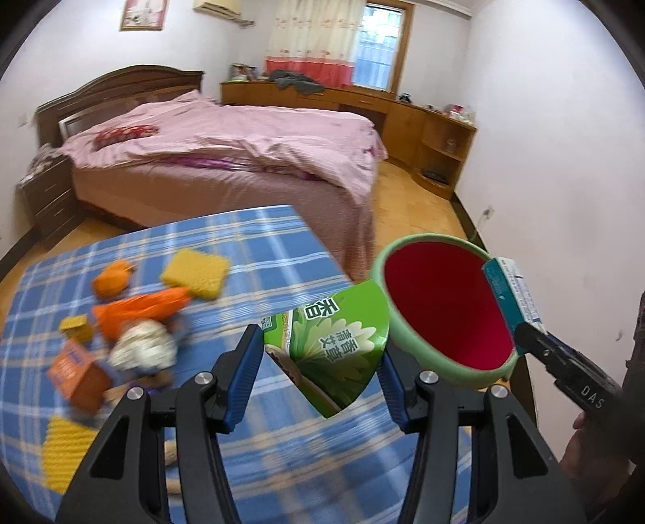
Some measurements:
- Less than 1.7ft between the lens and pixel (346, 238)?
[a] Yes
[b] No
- b
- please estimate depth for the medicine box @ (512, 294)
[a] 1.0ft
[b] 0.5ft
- b
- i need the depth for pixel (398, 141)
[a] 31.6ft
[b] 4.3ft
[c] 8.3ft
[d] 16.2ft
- c
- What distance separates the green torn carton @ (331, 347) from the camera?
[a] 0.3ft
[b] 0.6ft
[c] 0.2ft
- a
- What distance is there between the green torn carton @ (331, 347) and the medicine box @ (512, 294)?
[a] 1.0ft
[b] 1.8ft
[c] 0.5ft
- c
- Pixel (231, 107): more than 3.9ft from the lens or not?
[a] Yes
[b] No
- a
